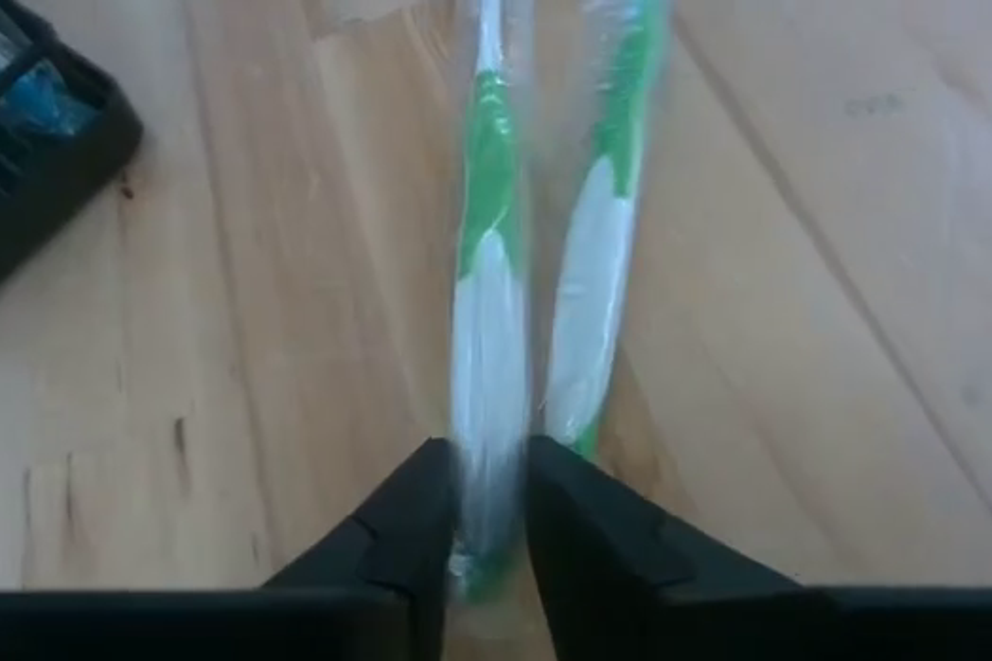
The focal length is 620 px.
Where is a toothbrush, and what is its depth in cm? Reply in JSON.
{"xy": [597, 254], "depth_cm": 12.2}
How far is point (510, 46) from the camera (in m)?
0.15
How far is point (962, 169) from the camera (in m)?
0.12
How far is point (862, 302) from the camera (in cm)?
11.6
